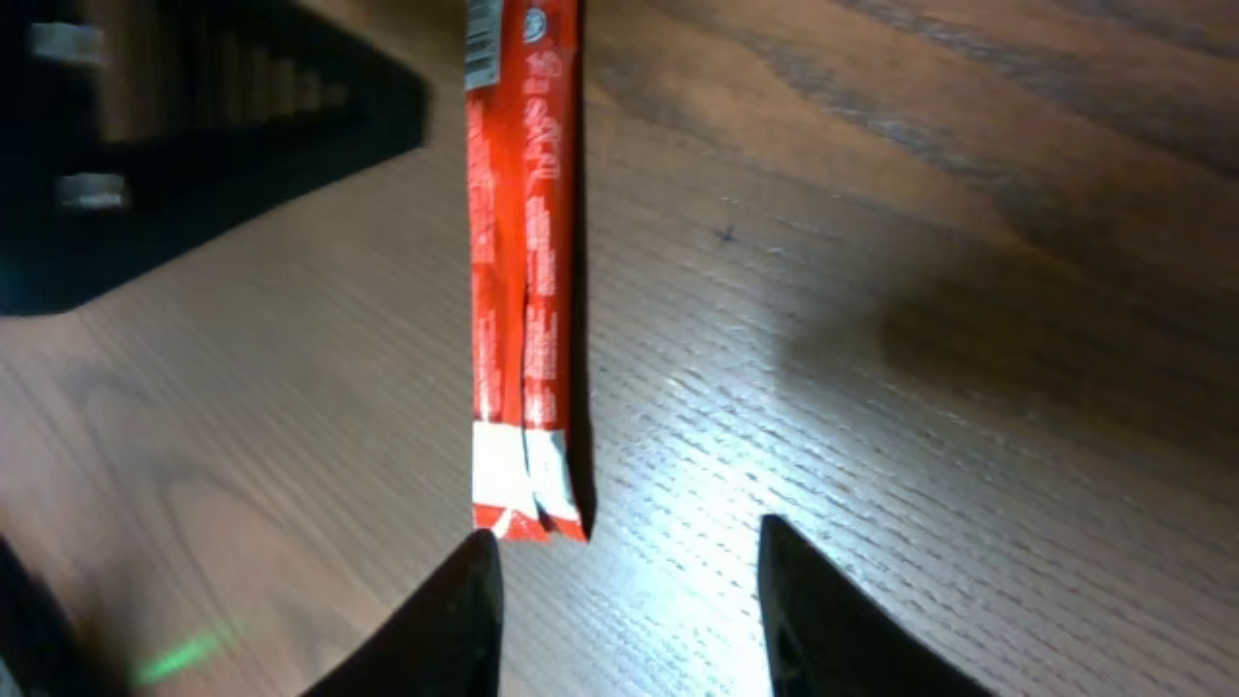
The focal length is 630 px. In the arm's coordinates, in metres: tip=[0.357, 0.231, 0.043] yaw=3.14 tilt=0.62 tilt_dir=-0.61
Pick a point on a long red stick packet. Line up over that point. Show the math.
Long red stick packet: at (523, 99)
Where the gripper would land: (735, 482)
Offset right in the image: about -0.048 m
Offset up in the image: about 0.087 m
Image right, in the arm's axes = (cos(yaw), sin(yaw)) = (cos(3.14), sin(3.14)) = (-1.000, 0.002)
Image up, in the arm's axes = (-sin(yaw), cos(yaw)) = (-0.002, -1.000)
Move = offset right * image right + offset up * image up = -0.048 * (-1.000, 0.002) + 0.087 * (-0.002, -1.000) = (0.048, -0.087) m
Target = tip + move = (0.357, 0.231) + (0.048, -0.087) = (0.405, 0.144) m
Length of the move = sqrt(0.048^2 + (-0.087)^2) = 0.099 m
Lined up before moving (within 0.02 m)? 0.099 >= 0.02, so no
